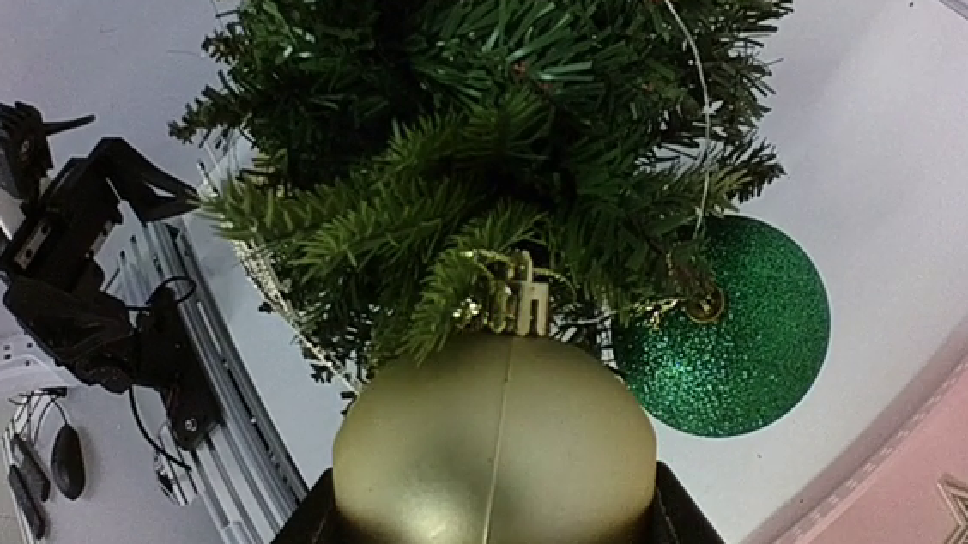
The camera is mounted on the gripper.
Q: Determine if the end effector, advanced 8.7 cm along its pointing direction, would still be short of the green glitter ball at x=719, y=378. Yes or no?
A: no
Q: aligned with the green glitter ball at x=719, y=378 within 3 cm? Yes or no?
A: no
Q: How much must you move, and which ways, to put your fingers on the matte gold ball at x=495, y=464, in centimetres?
A: 0.0 cm left / 2.6 cm up / 1.3 cm back
